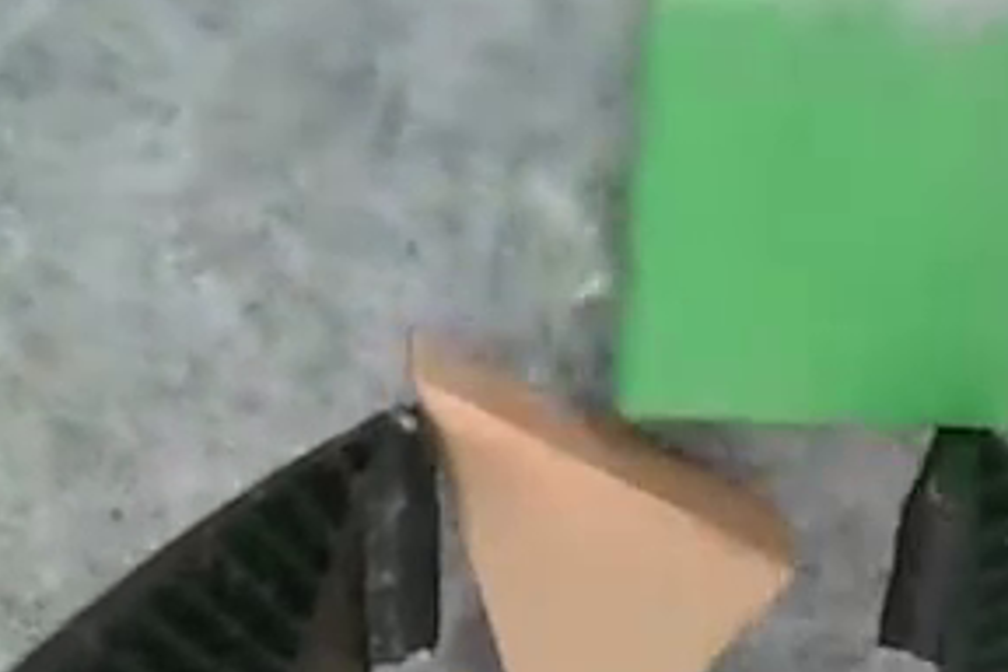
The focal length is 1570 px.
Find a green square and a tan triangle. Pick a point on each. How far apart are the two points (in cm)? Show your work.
Green square: pixel (887, 197), depth ≈ 10.7 cm
Tan triangle: pixel (600, 582), depth ≈ 12.3 cm
Gap in the image plane ≈ 3.6 cm
Depth gap = 12.3 - 10.7 = 1.6 cm
Straight-line distance = √(gap in the image plane² + depth gap²) = √(3.6² + 1.6²) = 3.9 cm
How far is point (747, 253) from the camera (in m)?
0.11
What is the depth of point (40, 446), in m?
0.13
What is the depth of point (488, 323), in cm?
12.2
